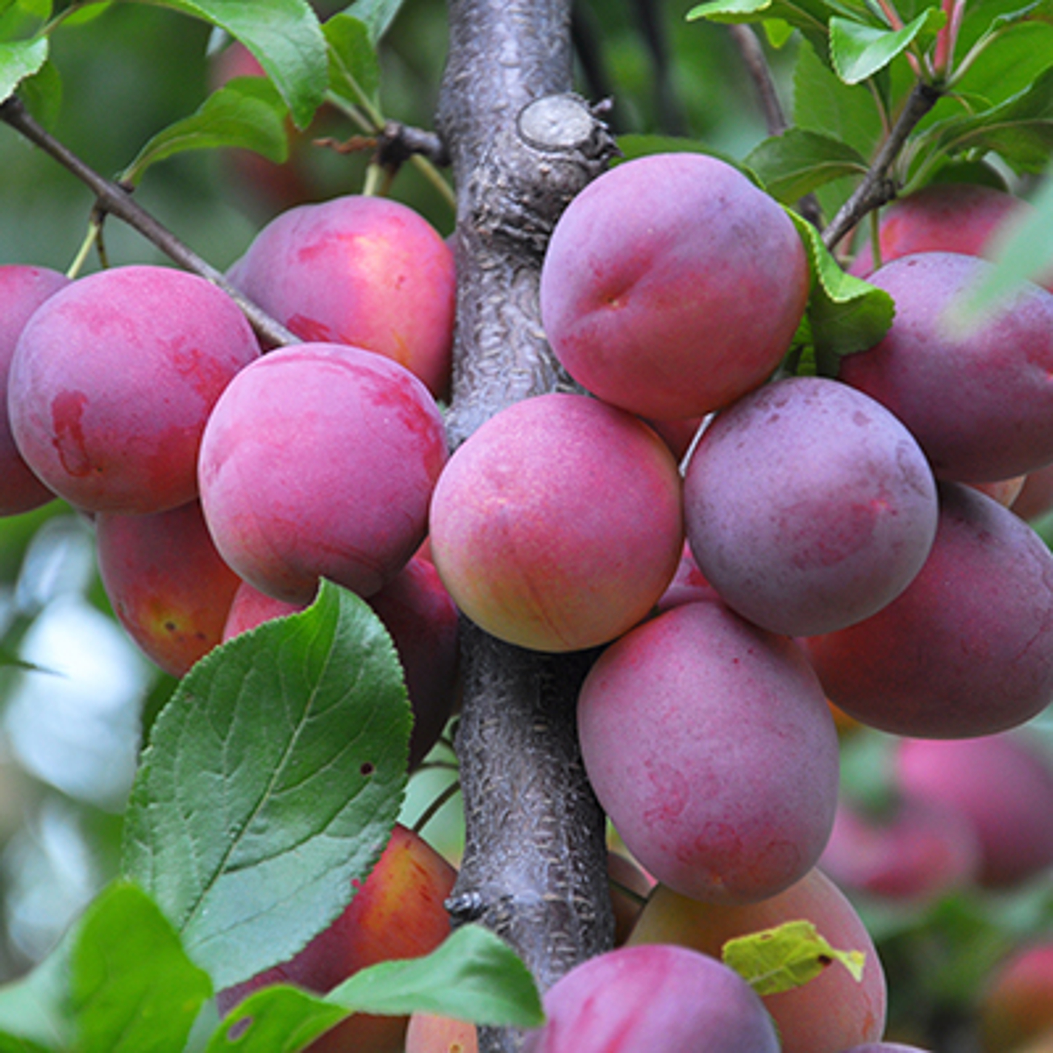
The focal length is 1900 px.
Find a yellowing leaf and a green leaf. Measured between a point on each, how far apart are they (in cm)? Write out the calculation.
Yellowing leaf: pixel (787, 957), depth: about 30.5 cm
Green leaf: pixel (273, 784), depth: about 31.6 cm
Offset in the image plane: about 8.8 cm
Depth offset = 31.6 - 30.5 = 1.1 cm
Straight-line distance = sqrt(offset in the image plane^2 + depth offset^2) = sqrt(8.8^2 + 1.1^2) = 8.9 cm
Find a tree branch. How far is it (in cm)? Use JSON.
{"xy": [882, 166], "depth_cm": 35.7}
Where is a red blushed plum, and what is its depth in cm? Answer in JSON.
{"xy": [711, 752], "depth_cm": 30.2}
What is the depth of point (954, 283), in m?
0.321
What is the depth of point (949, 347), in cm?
31.7
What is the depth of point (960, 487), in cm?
33.7
